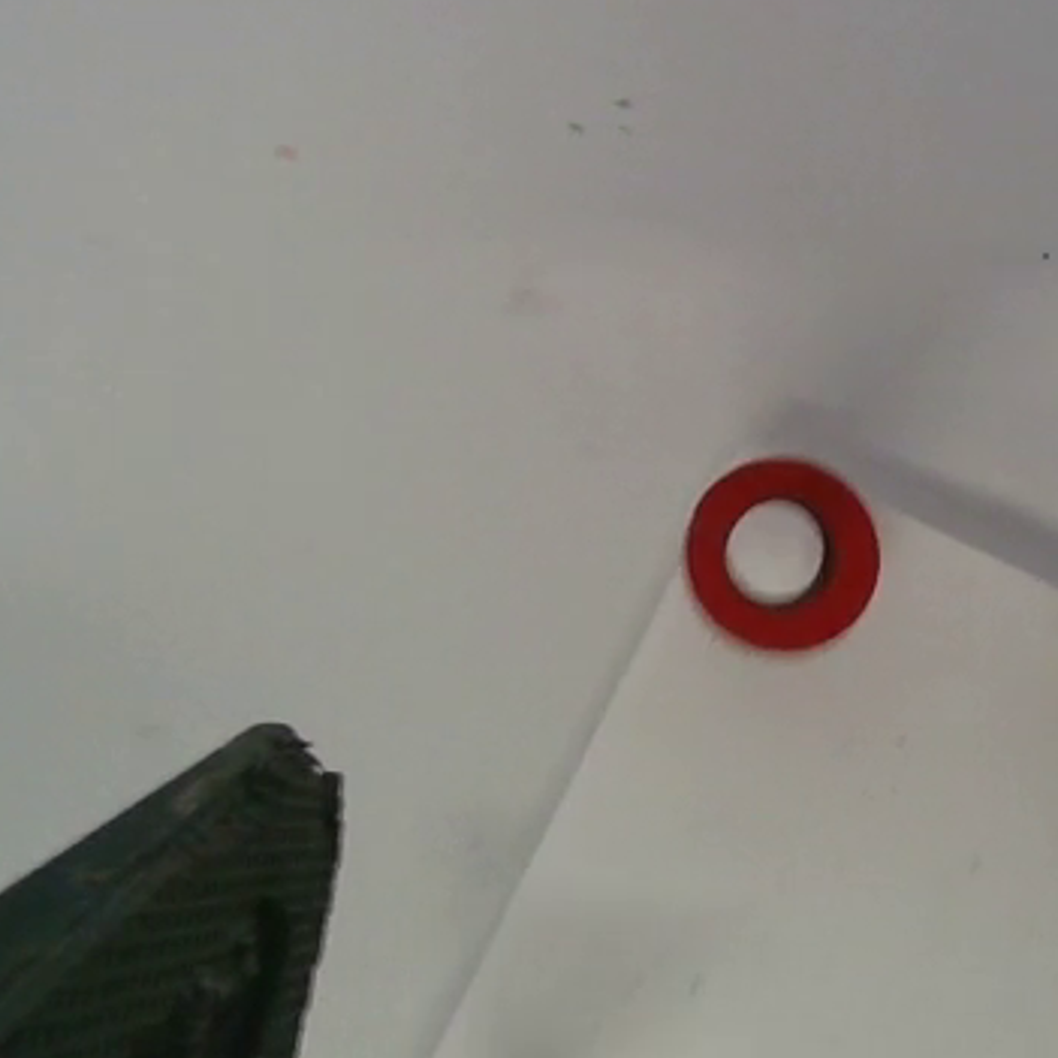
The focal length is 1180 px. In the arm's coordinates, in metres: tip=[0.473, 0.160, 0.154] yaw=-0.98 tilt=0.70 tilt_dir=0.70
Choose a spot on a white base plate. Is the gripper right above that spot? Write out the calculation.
White base plate: at (818, 884)
Spot straight below the gripper: (779, 726)
Error right in the image ≈ 0.007 m
Error up in the image ≈ -0.029 m
Image right, in the arm's axes = (cos(yaw), sin(yaw)) = (cos(-0.98), sin(-0.98)) = (0.557, -0.830)
Image up, in the arm's axes = (-sin(yaw), cos(yaw)) = (0.830, 0.557)
Move = error right · image right + error up · image up = 0.007 · (0.557, -0.830) + (-0.029) · (0.830, 0.557) = (-0.020, -0.022) m
Target = tip + move = (0.473, 0.160) + (-0.020, -0.022) = (0.453, 0.138) m
Length of the move = √((-0.020)² + (-0.022)²) = 0.030 m
Lined up (within 0.02 m)? 0.030 ≥ 0.02, so no
